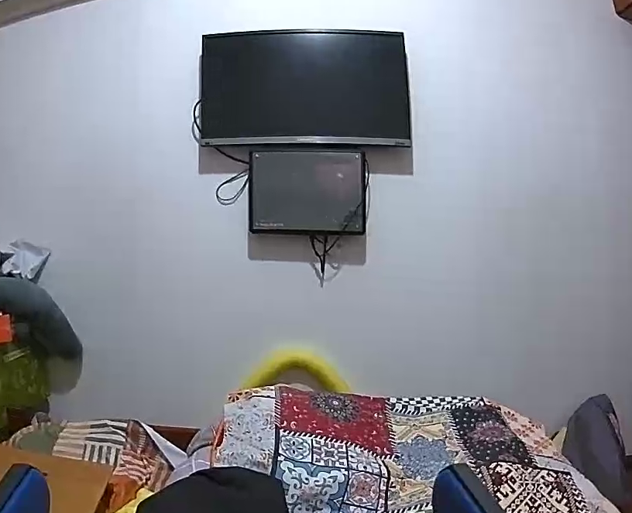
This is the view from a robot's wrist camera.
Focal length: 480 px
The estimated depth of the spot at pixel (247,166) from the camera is 1.69 m.
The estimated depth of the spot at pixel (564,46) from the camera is 1.66 m.
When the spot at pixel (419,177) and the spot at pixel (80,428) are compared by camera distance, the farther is the spot at pixel (419,177).
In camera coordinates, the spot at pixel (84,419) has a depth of 1.72 m.
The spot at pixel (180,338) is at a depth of 1.71 m.
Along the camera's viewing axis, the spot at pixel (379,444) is 0.89 m out.
